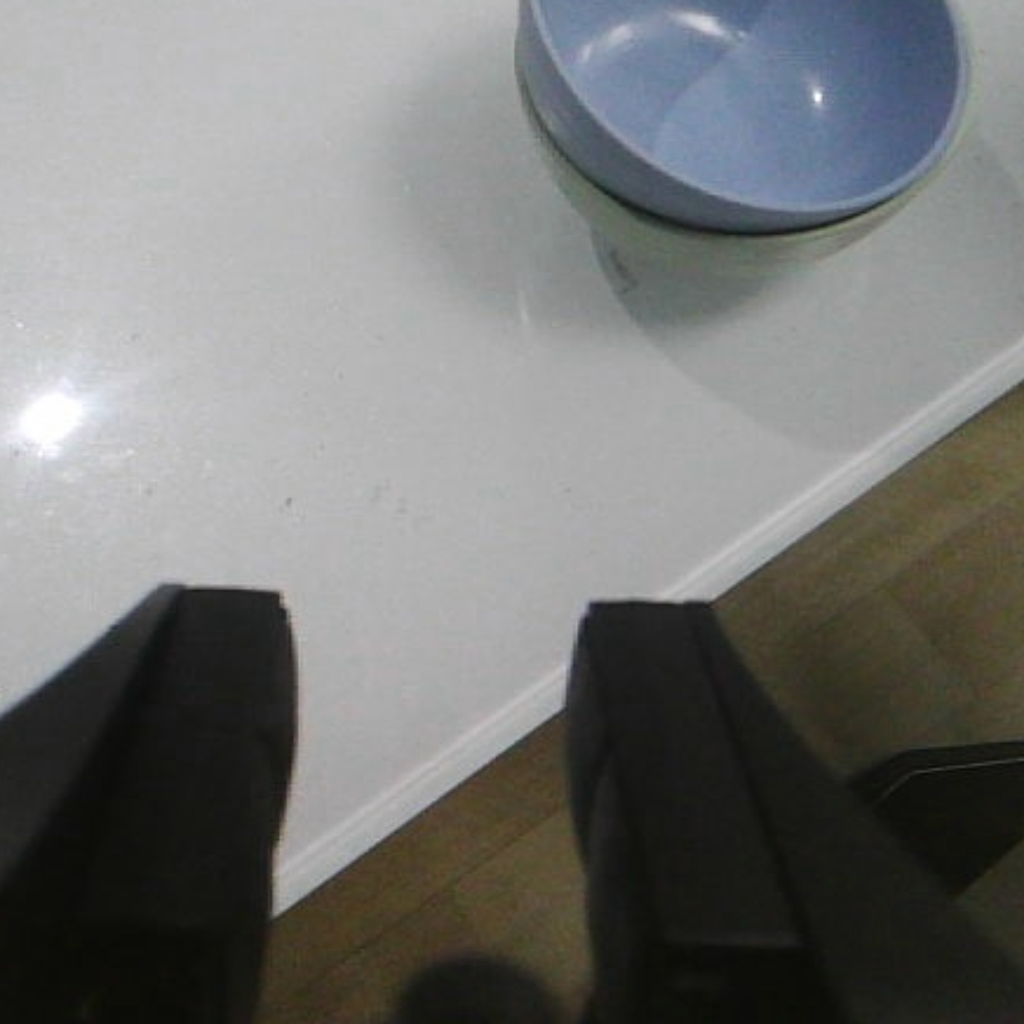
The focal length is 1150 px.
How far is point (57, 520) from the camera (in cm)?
35.5
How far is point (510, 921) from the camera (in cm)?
97.6
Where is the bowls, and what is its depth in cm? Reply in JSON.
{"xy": [743, 69], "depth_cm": 38.4}
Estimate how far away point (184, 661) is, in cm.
10.2
